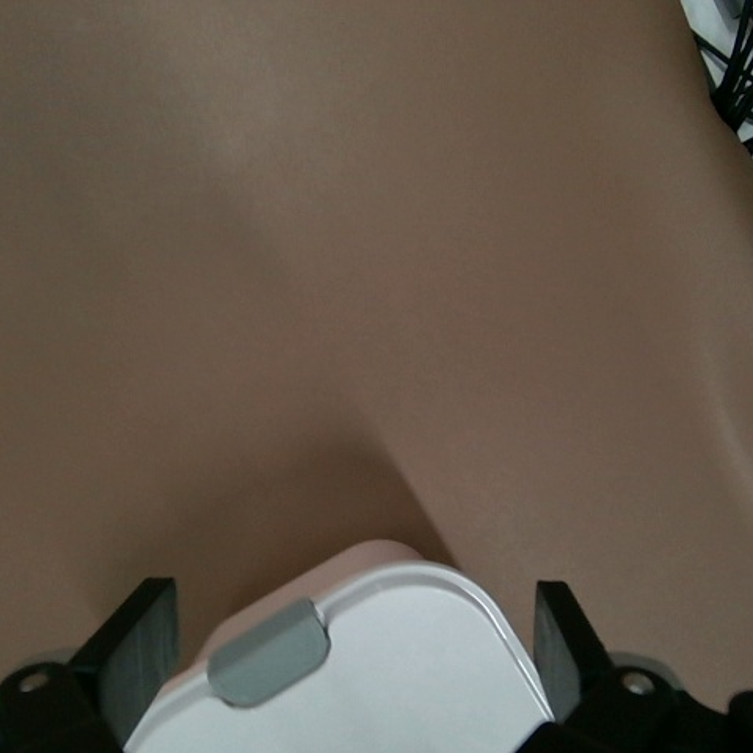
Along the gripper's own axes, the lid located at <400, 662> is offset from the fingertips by 1.4 centimeters right, 10.6 centimeters down and 16.0 centimeters forward.
